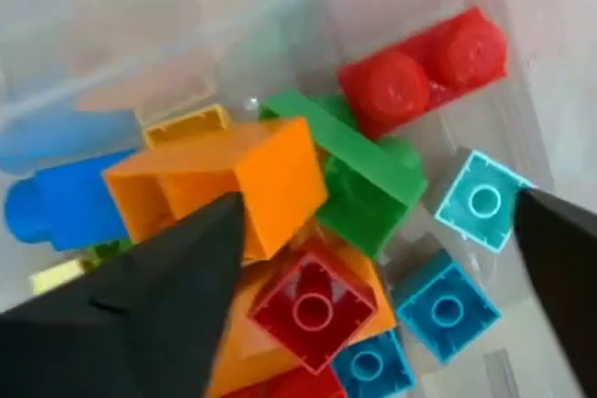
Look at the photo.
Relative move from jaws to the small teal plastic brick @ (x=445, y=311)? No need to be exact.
right: 1 in, down: 3 in, forward: 3 in

